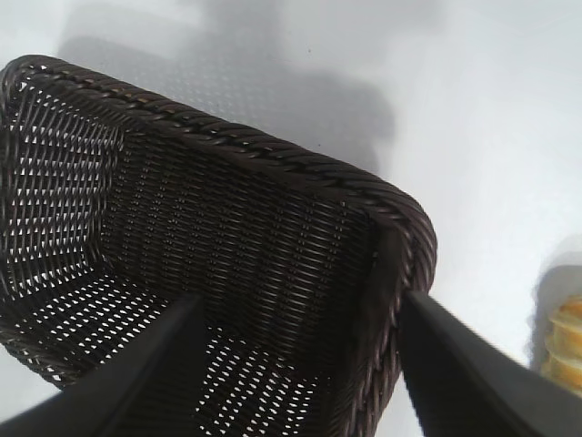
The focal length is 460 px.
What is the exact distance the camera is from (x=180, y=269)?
0.354 metres

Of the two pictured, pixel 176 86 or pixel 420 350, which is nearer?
pixel 420 350

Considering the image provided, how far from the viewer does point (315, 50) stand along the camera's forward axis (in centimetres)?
33.9

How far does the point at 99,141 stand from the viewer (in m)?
0.347

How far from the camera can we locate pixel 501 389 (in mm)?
76

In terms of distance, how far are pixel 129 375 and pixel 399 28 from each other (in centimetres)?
30.6

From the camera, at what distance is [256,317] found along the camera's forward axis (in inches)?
13.29

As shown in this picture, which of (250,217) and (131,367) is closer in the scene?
(131,367)

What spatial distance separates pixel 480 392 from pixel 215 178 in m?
0.285

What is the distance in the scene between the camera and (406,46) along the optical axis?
324mm

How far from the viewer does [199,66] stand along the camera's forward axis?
351 mm

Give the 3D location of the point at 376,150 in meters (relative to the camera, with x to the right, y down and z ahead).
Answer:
(0.058, -0.041, 0.328)

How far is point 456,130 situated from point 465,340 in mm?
247

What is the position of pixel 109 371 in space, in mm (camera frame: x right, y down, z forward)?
(-32, 28, 82)

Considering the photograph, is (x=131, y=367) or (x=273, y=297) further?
(x=273, y=297)

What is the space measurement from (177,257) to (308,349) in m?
0.119

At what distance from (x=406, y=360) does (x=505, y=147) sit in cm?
23.3

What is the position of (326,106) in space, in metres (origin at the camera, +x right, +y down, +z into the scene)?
(0.024, -0.073, 0.336)

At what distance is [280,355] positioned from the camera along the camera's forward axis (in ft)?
1.090

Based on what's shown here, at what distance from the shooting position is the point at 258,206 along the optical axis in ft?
1.103

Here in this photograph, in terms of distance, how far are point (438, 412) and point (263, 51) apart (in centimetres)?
29.4
